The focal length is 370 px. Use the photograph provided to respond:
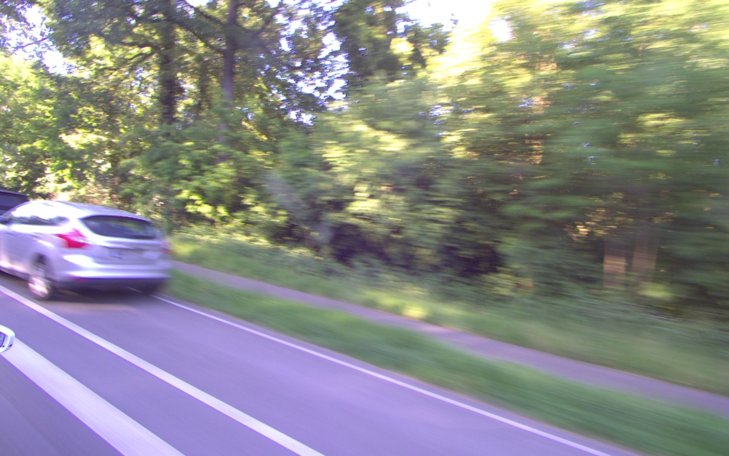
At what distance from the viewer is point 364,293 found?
982cm

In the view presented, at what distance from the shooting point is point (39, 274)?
18.0 ft

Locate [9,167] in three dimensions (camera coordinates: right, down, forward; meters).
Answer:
(-23.25, -4.44, 24.42)

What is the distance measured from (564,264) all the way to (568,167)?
8.74 feet

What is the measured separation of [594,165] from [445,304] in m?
4.77

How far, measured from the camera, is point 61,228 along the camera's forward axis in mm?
5573

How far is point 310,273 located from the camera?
12227 mm

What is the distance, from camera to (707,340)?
704 cm

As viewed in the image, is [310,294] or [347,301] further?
[310,294]

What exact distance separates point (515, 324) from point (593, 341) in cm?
142

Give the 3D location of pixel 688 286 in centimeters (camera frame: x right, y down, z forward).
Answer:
(719, 103, 836)

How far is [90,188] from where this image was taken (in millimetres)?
21457

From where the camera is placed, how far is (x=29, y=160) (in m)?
28.1

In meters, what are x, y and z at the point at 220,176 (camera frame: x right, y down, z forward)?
(-5.64, -2.28, 14.48)

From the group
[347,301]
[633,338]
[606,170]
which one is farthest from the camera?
[347,301]

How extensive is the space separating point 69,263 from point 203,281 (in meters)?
2.69

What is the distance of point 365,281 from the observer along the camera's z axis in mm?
10760

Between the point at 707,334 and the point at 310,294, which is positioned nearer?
the point at 707,334

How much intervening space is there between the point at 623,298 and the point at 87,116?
26210 mm

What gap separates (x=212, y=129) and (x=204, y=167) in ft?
10.5

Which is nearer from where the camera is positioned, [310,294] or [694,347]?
[694,347]

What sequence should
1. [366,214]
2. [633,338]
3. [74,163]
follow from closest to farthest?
[633,338]
[366,214]
[74,163]

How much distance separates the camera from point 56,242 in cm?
544
